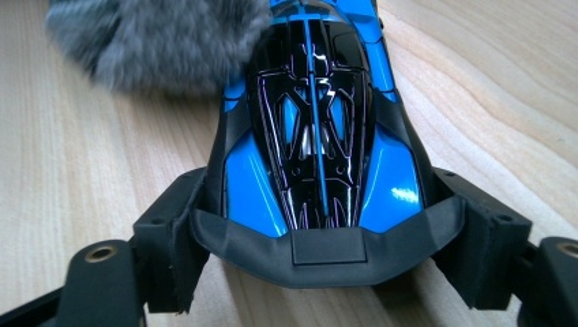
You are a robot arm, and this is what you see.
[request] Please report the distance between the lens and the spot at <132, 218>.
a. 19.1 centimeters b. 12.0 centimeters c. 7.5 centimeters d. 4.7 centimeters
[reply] b
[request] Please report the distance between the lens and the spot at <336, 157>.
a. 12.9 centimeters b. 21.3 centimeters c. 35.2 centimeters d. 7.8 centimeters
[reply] d
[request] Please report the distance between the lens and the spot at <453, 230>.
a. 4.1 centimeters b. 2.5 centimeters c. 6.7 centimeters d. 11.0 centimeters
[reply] c
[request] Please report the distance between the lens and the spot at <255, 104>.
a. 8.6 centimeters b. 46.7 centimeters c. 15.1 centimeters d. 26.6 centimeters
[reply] a
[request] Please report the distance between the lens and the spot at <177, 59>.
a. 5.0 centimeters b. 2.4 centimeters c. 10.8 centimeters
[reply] c
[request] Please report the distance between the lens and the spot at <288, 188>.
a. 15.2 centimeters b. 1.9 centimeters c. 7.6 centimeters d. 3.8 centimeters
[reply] c
